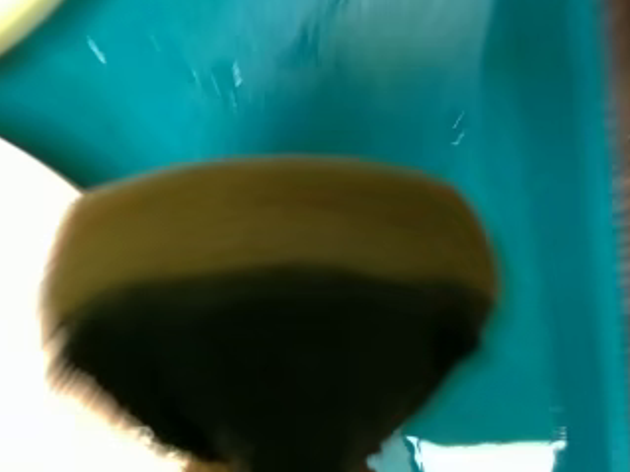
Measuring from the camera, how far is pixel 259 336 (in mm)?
93

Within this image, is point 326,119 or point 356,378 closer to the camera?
point 356,378

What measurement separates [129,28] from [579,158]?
109mm

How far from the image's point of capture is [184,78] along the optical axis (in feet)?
0.506

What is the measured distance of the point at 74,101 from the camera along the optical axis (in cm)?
15.8

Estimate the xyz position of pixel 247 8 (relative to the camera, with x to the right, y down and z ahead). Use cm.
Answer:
(-1.6, -5.2, 15.0)

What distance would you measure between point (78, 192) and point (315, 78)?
0.216 feet

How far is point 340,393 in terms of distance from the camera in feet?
0.298

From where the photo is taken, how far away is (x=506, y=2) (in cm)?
14.4

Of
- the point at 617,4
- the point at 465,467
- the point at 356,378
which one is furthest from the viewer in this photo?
the point at 465,467

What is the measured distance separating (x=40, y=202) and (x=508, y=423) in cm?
13.4

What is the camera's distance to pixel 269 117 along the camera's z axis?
0.154 metres

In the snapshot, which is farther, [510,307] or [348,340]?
[510,307]

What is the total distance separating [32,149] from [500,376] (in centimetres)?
13.3

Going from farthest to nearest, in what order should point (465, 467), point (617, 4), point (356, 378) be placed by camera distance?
point (465, 467), point (617, 4), point (356, 378)

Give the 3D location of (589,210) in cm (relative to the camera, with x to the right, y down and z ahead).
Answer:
(6.3, -0.6, 15.1)

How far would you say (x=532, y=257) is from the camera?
15.5cm

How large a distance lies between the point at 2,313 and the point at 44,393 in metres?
0.025

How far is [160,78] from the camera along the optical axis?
0.508ft

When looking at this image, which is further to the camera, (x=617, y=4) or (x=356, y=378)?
(x=617, y=4)

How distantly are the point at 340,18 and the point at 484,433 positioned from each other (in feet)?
0.361

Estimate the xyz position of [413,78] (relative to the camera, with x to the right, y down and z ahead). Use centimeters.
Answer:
(2.2, -3.6, 14.9)

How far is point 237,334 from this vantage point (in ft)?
0.307
